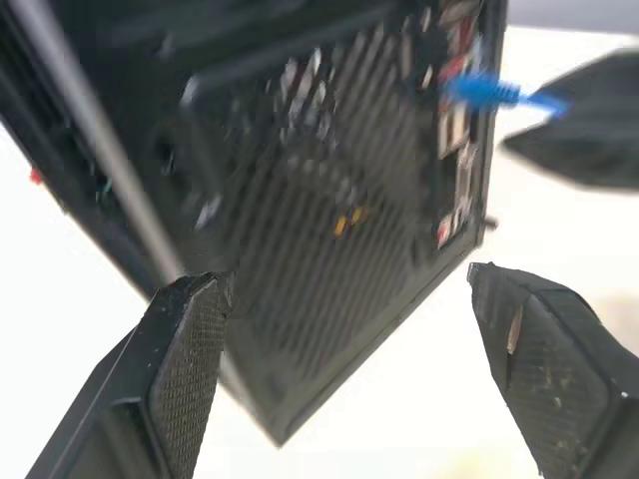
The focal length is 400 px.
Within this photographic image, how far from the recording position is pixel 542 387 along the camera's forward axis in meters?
0.069

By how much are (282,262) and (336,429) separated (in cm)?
9.7

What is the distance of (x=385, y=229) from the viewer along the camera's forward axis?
19.0 centimetres

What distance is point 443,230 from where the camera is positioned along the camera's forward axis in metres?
0.228

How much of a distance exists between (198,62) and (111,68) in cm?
2.1

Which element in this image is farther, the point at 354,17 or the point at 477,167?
the point at 477,167

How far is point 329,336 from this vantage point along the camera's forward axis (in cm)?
19.0

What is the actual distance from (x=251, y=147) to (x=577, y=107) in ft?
0.344

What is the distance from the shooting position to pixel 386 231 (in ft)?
0.627

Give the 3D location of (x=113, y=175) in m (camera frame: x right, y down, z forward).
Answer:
(-0.050, -0.016, 0.095)

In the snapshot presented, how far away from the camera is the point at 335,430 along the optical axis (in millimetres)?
190

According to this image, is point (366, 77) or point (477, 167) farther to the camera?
point (477, 167)

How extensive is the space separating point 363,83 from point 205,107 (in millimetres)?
65

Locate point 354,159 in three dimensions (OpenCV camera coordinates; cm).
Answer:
(1.4, -3.2, 15.5)

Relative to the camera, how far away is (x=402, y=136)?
0.171m

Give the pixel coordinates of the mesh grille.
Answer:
(329, 200)

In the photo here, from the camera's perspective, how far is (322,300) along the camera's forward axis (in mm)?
174

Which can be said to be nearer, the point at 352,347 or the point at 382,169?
the point at 382,169
